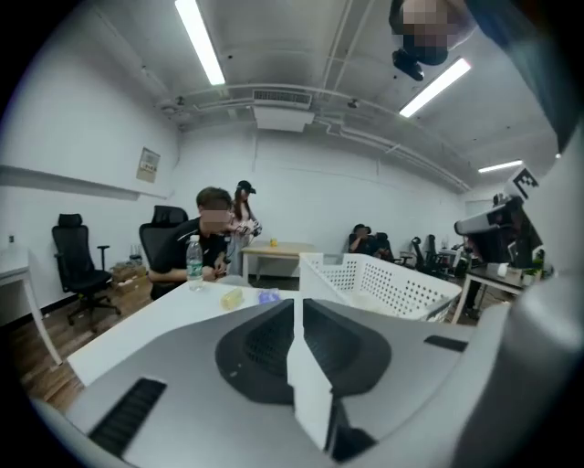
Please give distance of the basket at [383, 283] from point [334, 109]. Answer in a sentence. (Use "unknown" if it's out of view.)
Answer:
The distance is about 2.84 m.
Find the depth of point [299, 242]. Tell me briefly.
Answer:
Maybe 2.58 m.
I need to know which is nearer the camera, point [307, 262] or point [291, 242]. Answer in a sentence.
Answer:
I'd say point [307, 262].
